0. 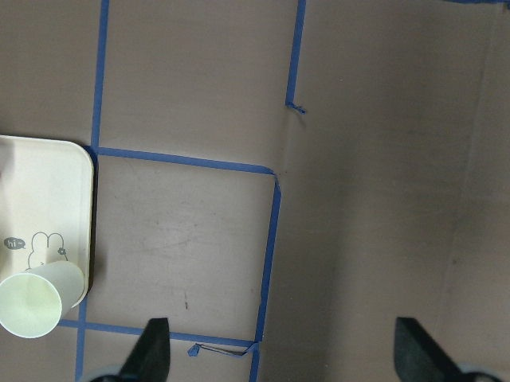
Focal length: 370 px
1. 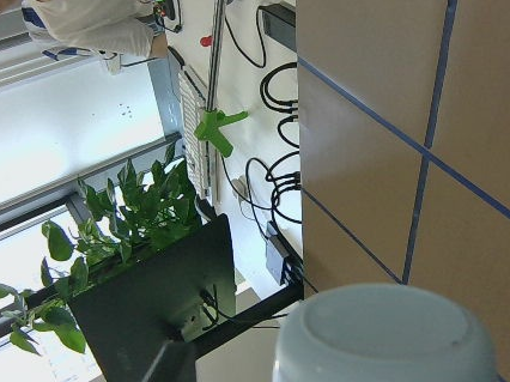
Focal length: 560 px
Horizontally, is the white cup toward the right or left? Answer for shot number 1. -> right
